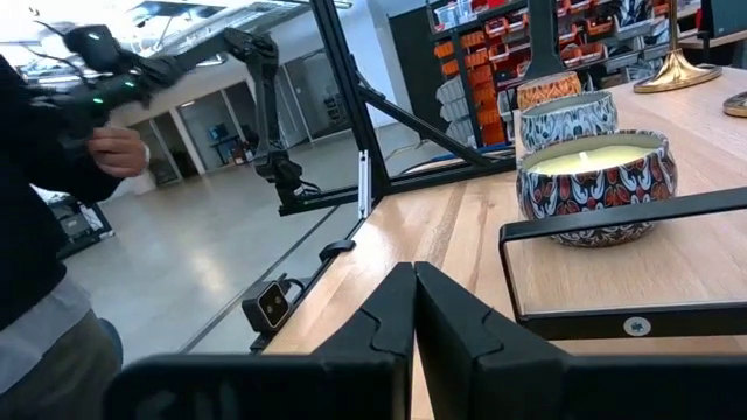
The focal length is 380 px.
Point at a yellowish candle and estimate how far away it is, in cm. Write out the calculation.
Location: (608, 156)
Edge pixels: (535, 172), (649, 148)
Apparent span = sqrt((649 - 535)**2 + (172 - 148)**2) = 116 px
Real span ~ 5.1 cm
Distance = focal length * real span / apparent span = 380 * 5.1 / 116 = 16.7 cm
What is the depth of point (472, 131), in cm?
306.7
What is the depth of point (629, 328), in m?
0.120
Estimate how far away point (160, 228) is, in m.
5.243
